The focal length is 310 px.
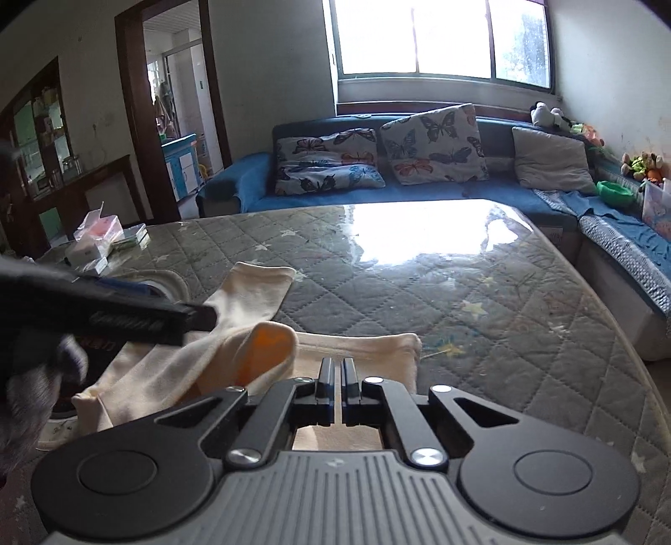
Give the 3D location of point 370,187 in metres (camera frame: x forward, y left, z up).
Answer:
(1.620, -0.189, 0.559)

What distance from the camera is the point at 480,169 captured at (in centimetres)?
164.2

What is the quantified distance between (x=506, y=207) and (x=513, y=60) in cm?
275.3

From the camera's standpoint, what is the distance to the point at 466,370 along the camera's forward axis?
0.224m

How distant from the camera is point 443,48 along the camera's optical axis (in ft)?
6.486

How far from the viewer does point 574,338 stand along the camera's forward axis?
22.7 cm

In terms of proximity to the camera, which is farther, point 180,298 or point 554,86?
point 554,86

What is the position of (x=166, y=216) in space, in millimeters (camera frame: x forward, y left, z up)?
(2398, 1496, 654)

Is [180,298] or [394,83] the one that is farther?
[394,83]

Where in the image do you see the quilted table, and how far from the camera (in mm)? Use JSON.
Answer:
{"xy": [482, 294], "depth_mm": 298}

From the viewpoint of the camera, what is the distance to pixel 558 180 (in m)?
1.478

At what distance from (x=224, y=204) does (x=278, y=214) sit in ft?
3.081

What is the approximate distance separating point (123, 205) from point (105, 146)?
0.581 m

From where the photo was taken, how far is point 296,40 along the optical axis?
1.529 m

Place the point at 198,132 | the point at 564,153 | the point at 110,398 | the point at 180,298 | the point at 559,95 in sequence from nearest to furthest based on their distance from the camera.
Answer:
the point at 110,398, the point at 180,298, the point at 564,153, the point at 559,95, the point at 198,132

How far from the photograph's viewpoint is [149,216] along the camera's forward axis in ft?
7.646

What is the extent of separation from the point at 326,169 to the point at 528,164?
1290 millimetres

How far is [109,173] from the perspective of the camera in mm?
1814
